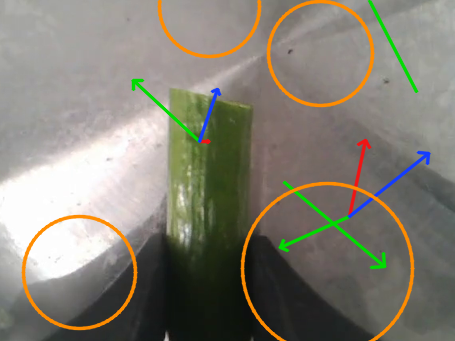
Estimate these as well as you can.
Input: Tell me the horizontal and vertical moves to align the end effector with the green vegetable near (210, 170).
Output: right 0.000 m / up 0.033 m
